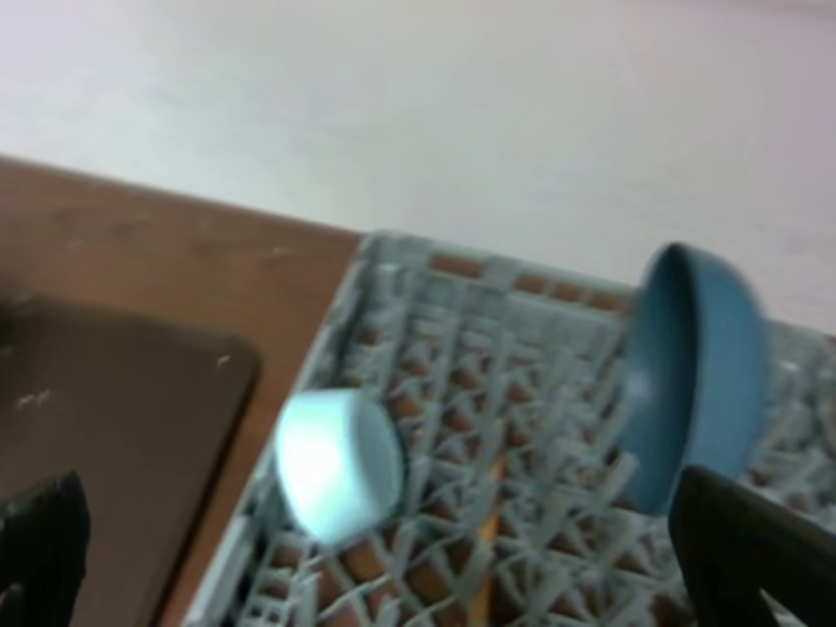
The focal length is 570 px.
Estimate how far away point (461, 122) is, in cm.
65.7
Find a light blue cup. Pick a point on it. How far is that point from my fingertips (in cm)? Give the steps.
Where the fingertips would meet: pixel (379, 517), depth ~ 9.5 cm
Light blue cup: pixel (338, 443), depth ~ 38.8 cm
Forward = object depth - fingertip depth = 38.8 - 9.5 = 29.3 cm
Right of the fingertips ~ -2.9 cm
Down from the fingertips ~ 5.7 cm
Distance = sqrt(forward**2 + right**2 + down**2) = sqrt(29.3**2 + (-2.9)**2 + 5.7**2) = 30.0 cm
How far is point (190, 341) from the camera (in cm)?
60.4
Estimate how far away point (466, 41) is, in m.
0.60
